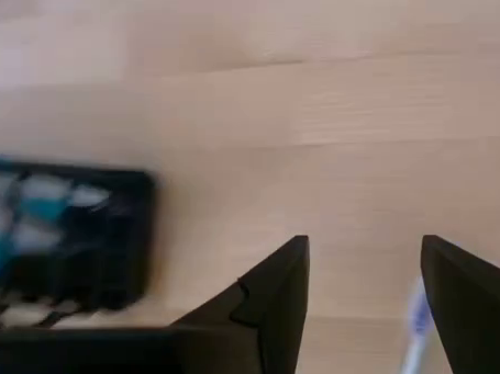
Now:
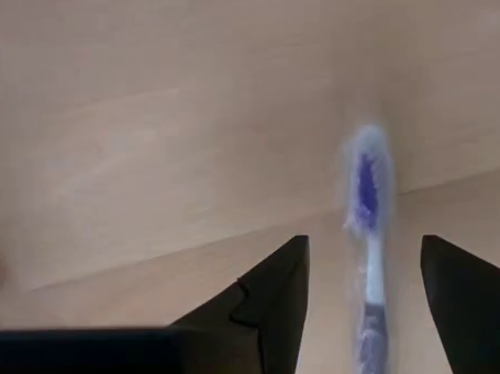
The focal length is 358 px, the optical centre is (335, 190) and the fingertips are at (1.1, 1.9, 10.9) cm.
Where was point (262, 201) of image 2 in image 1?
[358, 297]
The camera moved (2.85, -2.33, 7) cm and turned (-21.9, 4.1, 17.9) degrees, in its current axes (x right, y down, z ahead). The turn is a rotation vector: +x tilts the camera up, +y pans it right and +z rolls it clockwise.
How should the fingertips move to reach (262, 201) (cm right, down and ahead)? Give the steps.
Same point in image 1: (358, 297)
Lens distortion: small
Without the rotation = (358, 297) rotated by (21.9, -4.1, -17.9) degrees = (342, 151)
Parallax in x = 342 − 262 = 80 px
Pixels from centre = 342 − 335 = 7 px
Depth = (focal length × move right − pixels from centre × move ahead) / parallax = (358 × 2.85 − 7 × 7) / 80 = (1020.3 − 49) / 80 = 971.3 / 80 = 12.1 cm
Right of the camera = (x − centre x) × depth / focal length = (262 − 335) × 12.1 / 358 = -2.5 cm
Down from the camera = (y − centre y) × depth / focal length = (201 − 190) × 12.1 / 358 = 0.4 cm
Offset = (right, down, depth) − fingertips = (-2.5, 0.4, 12.1) − (1.1, 1.9, 10.9) = (-3.6, -1.5, 1.2) cm
Between the fingers? no
